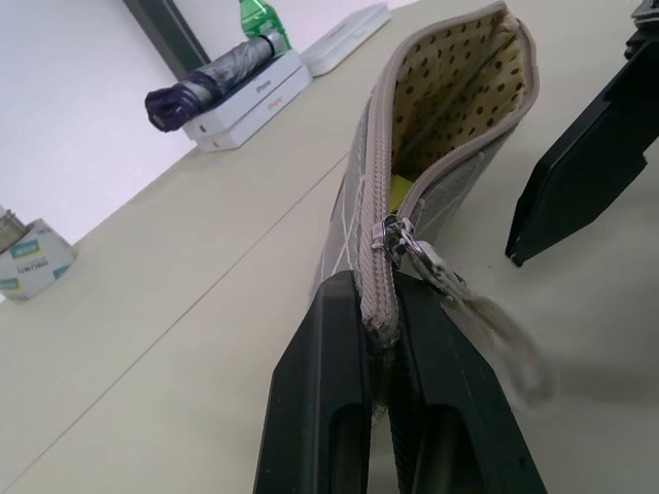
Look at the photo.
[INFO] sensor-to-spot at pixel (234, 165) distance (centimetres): 49.0
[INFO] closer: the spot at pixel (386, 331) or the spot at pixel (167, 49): spot at pixel (386, 331)
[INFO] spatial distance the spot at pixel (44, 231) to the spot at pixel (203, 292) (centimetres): 31.4
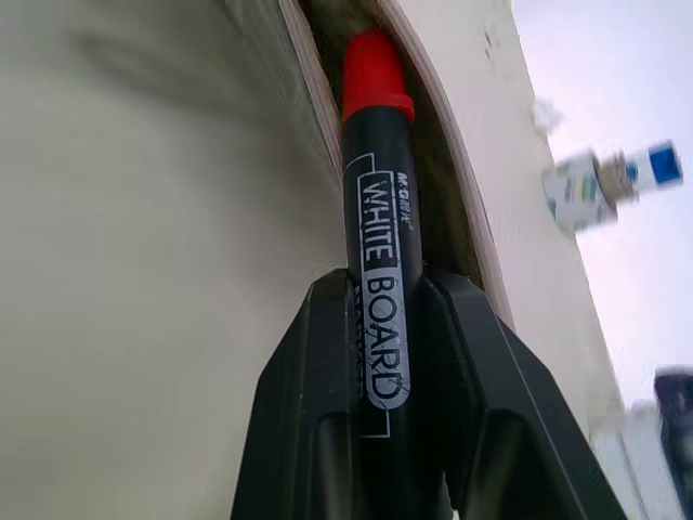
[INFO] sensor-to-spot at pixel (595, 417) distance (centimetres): 43.4
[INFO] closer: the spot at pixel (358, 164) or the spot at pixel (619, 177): spot at pixel (358, 164)
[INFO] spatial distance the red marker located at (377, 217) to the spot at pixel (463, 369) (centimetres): 3.7
